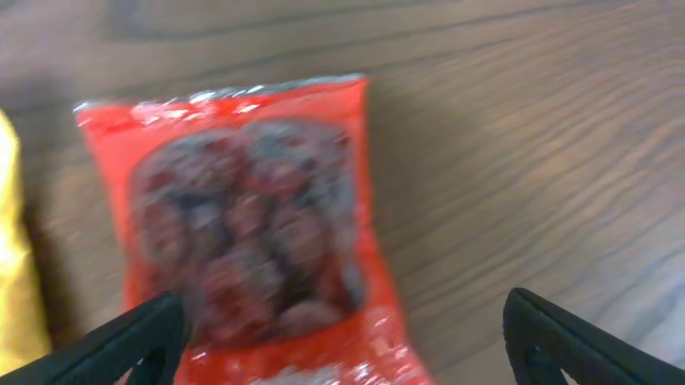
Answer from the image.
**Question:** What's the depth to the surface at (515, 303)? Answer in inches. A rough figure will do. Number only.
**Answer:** 3

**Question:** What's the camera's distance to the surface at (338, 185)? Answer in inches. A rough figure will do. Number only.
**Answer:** 5

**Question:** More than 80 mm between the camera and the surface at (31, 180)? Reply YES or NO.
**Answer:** YES

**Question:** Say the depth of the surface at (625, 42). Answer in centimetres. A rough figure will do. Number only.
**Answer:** 19

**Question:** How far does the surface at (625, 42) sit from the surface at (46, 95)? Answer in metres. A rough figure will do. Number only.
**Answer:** 0.29

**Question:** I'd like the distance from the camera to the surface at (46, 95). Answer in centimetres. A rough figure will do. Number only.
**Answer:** 16

